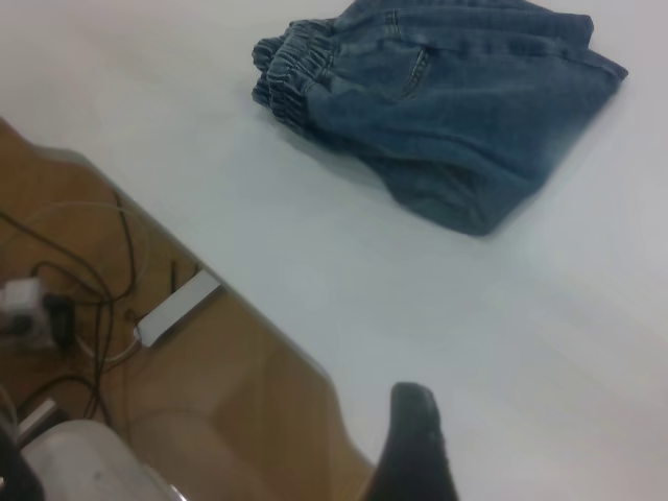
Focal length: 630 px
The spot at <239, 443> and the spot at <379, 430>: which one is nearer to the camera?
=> spot at <379, 430>
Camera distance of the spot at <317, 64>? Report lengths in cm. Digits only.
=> 52.7
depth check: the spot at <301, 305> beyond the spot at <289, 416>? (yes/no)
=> no
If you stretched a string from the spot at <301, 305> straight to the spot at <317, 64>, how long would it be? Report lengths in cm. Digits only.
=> 20.3
